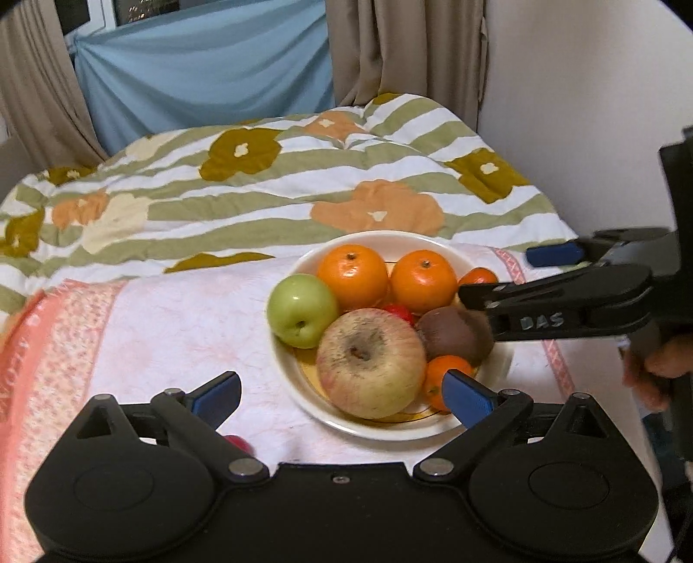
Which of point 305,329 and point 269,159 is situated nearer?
point 305,329

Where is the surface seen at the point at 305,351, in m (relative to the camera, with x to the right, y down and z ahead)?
(-0.029, 0.039, 0.250)

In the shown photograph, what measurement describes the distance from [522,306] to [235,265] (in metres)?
0.305

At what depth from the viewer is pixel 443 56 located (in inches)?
38.21

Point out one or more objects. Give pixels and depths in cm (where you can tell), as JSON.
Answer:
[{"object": "loose cherry tomato", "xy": [238, 444]}, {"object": "white bowl", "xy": [455, 254], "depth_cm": 29.0}, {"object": "large apple", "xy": [370, 362], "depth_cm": 19.0}, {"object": "green apple", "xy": [301, 310], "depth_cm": 22.2}, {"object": "kiwi", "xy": [455, 336], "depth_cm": 22.7}]

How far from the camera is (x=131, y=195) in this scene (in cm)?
77.4

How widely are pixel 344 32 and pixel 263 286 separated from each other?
1.084 meters

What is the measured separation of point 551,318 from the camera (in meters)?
0.124

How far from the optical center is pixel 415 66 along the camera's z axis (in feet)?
3.098

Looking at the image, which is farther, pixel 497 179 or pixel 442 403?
pixel 497 179

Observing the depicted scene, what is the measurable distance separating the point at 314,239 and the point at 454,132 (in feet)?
2.011

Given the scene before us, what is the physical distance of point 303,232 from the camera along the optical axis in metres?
0.634

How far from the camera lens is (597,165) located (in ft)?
2.065

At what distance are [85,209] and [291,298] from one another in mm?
962

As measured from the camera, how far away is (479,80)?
1013mm

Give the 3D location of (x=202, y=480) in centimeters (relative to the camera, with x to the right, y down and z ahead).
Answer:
(-2.8, 3.6, 5.4)

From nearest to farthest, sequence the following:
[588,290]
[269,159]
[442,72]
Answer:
[588,290]
[269,159]
[442,72]

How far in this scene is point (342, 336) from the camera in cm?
20.2
